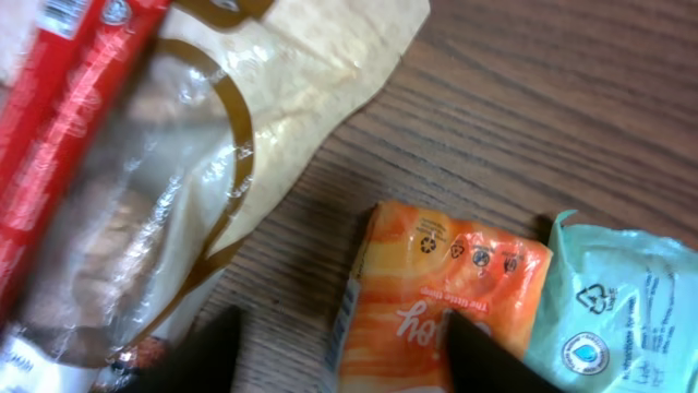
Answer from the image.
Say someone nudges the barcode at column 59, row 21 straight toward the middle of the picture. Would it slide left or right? Right.
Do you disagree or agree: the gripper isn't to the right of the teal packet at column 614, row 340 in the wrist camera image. Agree.
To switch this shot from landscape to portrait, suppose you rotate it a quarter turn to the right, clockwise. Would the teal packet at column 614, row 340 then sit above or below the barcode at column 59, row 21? Below.
